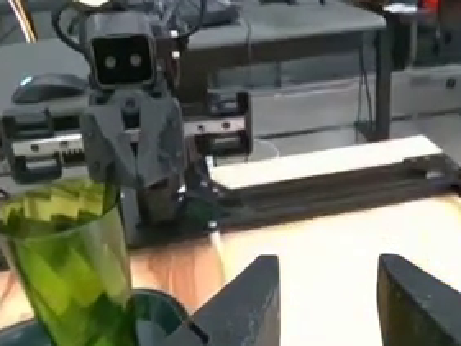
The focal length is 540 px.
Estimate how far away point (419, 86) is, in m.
3.636
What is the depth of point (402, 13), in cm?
218.8
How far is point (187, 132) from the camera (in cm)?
41.7
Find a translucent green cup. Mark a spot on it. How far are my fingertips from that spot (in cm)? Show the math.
Where the fingertips would meet: at (337, 273), depth ≈ 10.9 cm
Translucent green cup: at (74, 238), depth ≈ 36.2 cm
Ahead = object depth - fingertip depth = 36.2 - 10.9 = 25.3 cm
Right of the fingertips ≈ -15.4 cm
Down from the fingertips ≈ 2.0 cm
Straight-line distance = √(ahead² + right² + down²) = √(25.3² + (-15.4)² + 2.0²) = 29.7 cm
